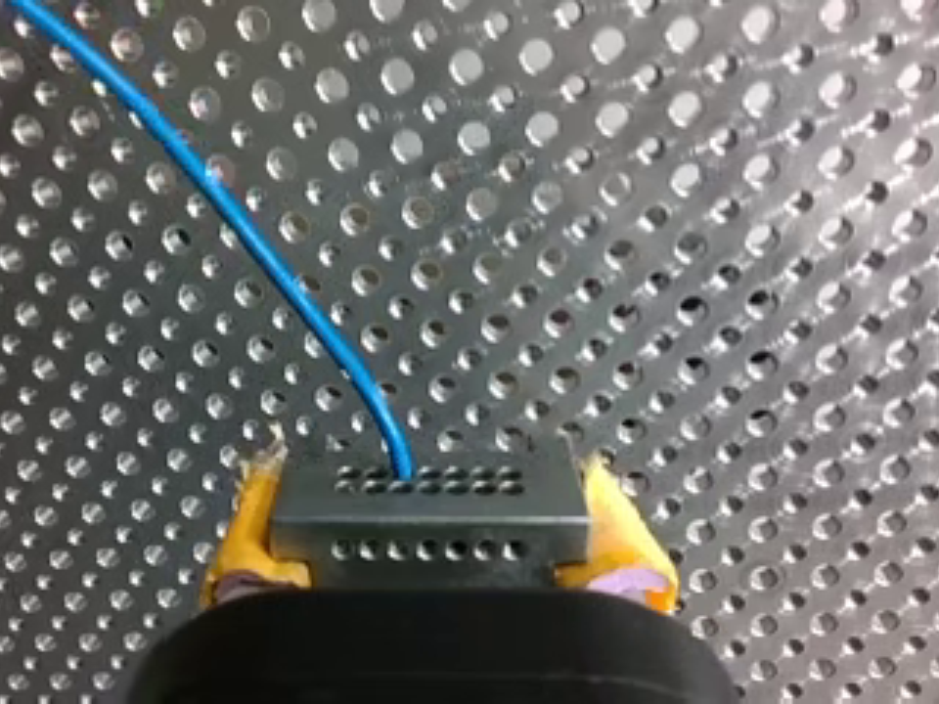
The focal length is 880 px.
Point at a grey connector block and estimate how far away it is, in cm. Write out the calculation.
Position in the image: (482, 523)
Endpoints: (273, 519), (584, 514)
Size in pixels = √((584 − 273)² + (519 − 514)²) = 311 px
Actual size ≈ 4.3 cm
Depth = focal length × actual size / size in pixels = 880 × 4.3 / 311 = 12.2 cm
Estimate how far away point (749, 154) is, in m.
0.25
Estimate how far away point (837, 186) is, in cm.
25.3
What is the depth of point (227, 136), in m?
0.27
